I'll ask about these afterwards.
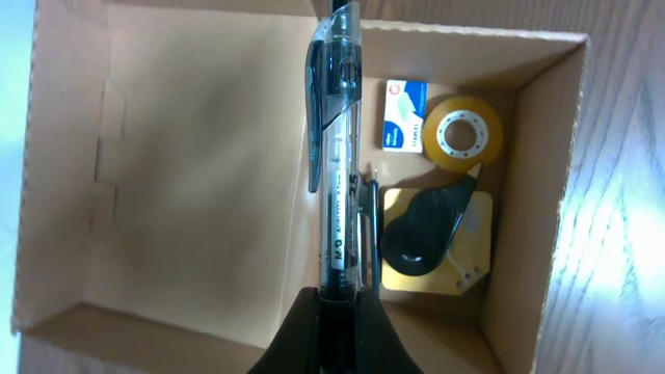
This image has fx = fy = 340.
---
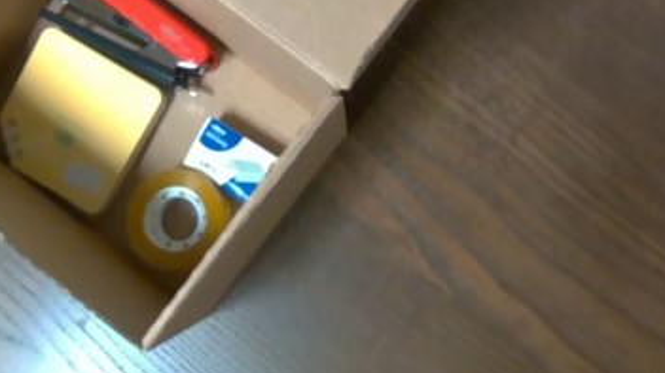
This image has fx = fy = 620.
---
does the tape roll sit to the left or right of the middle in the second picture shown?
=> left
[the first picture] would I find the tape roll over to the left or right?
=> right
